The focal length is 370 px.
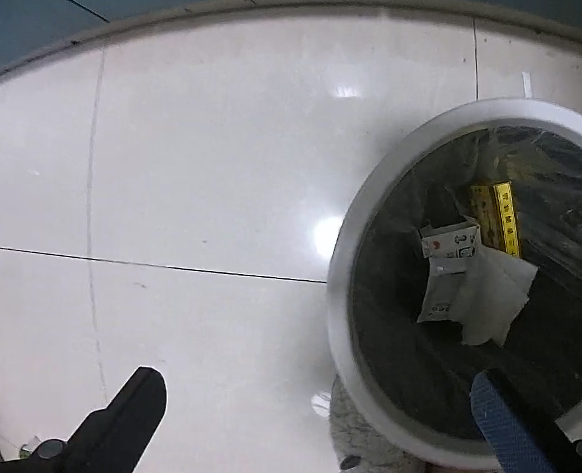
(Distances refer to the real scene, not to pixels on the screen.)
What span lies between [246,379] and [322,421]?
132mm

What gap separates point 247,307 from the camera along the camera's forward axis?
1.691 feet

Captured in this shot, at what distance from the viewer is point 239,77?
0.48 meters

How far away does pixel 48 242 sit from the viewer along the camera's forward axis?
23.21 inches

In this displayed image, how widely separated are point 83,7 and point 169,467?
76.5cm

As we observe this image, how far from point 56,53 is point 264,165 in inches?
19.81

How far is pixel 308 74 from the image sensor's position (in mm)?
466

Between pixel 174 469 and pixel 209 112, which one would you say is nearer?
pixel 209 112

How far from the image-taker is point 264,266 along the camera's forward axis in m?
0.50

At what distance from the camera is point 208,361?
21.19 inches

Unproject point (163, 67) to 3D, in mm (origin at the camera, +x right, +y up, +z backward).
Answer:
(-198, 263, -508)

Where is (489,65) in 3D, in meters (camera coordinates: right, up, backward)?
(0.263, 0.238, -0.413)

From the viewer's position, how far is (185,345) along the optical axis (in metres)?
0.54

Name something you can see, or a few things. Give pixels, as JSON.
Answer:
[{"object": "white carton", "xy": [447, 269]}, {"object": "yellow box", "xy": [502, 214]}, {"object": "crumpled white tissue", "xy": [496, 293]}]

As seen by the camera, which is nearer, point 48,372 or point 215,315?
point 215,315

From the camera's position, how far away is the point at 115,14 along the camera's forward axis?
15.21 inches

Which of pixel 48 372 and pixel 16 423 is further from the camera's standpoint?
pixel 16 423

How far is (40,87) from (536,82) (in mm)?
849
